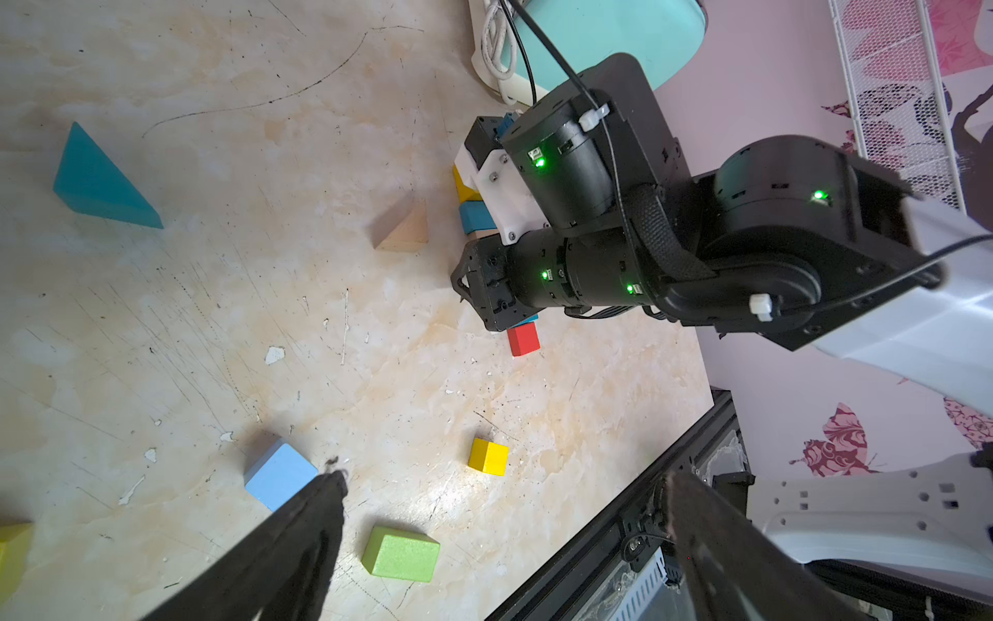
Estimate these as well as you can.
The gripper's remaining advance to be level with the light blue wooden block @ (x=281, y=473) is 8.6 cm.
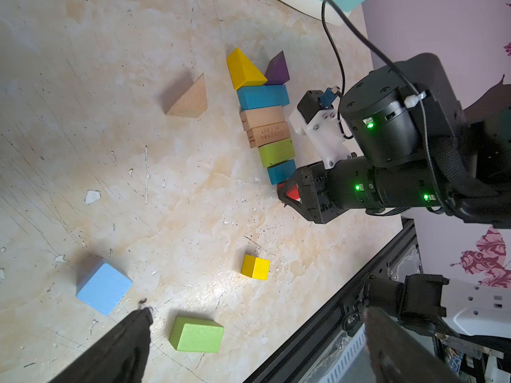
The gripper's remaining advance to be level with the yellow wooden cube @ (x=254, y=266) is 15.8 cm.
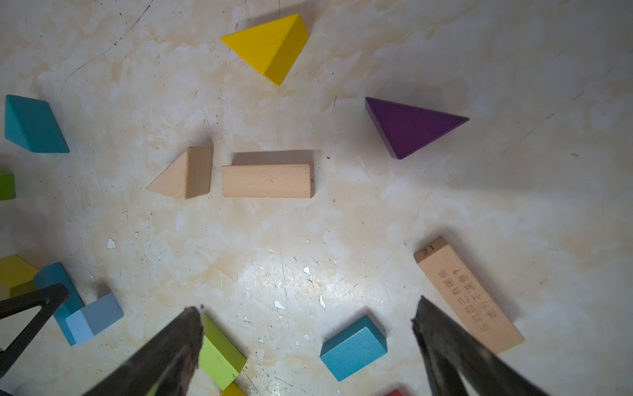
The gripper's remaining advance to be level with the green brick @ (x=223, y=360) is 5.5 cm.
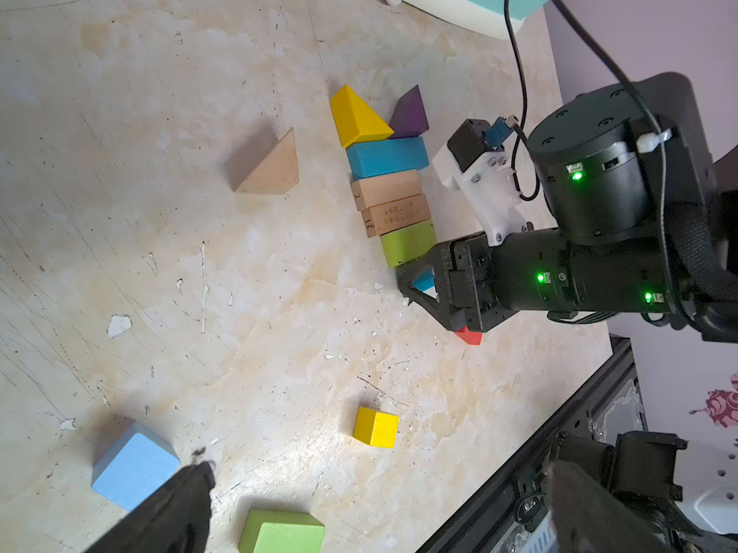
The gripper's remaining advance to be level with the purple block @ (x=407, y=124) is 30.7 cm.
